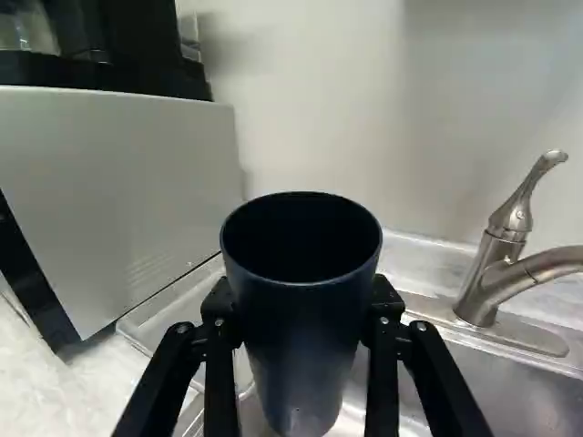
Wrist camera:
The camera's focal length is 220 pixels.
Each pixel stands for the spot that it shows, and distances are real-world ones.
The Euclidean distance from pixel column 101, row 69 to pixel column 177, row 159 measures 12.9 cm.
The camera sees pixel column 504, row 114 at a depth of 32.4 cm.
The front-to-back separation from pixel column 273, row 259 back to pixel column 379, row 128 is 24.6 cm.
